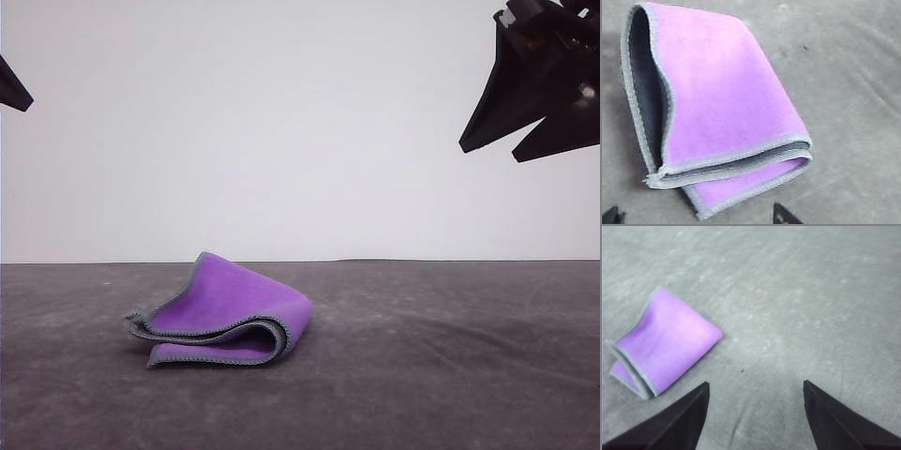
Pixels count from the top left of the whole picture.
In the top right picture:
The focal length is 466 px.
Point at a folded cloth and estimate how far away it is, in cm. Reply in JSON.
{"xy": [714, 105], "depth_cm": 31.9}
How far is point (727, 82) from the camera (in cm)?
33.1
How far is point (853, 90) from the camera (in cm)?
39.5
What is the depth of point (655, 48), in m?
0.305
